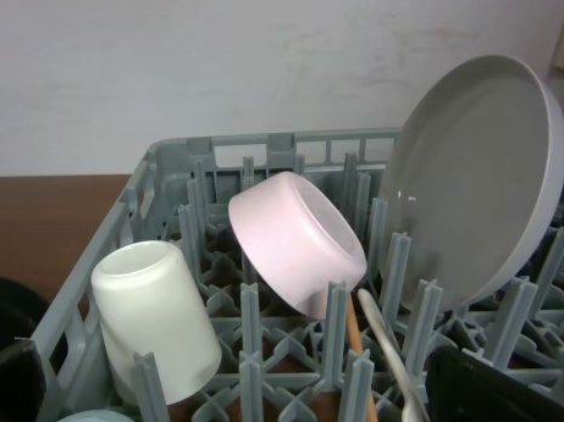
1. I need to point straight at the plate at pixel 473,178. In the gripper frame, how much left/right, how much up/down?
175 mm to the right / 21 mm down
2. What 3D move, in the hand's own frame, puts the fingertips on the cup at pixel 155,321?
43 mm to the left / 76 mm down / 109 mm forward
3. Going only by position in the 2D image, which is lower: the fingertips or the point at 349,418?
The point at 349,418
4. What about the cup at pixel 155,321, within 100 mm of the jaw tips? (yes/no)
No
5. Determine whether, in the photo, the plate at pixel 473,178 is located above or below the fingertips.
Above
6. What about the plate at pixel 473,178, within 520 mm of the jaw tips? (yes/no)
Yes
